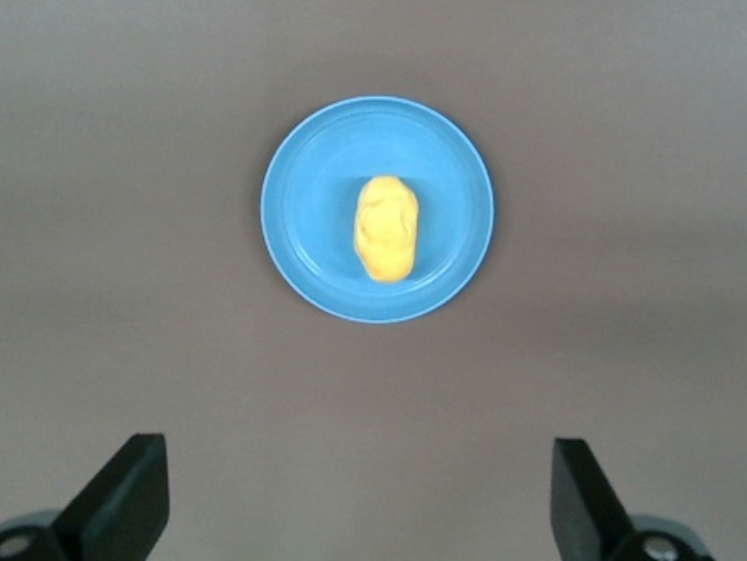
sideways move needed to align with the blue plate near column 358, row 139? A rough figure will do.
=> left 3 centimetres
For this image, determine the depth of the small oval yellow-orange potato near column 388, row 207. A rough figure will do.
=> about 53 centimetres
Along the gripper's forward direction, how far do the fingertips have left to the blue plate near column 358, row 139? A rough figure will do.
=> about 41 centimetres
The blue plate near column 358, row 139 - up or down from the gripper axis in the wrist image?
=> up
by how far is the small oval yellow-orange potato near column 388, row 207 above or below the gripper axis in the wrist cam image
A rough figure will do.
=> up 2 centimetres
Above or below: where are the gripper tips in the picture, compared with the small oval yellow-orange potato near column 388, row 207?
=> below
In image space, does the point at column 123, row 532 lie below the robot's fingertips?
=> yes
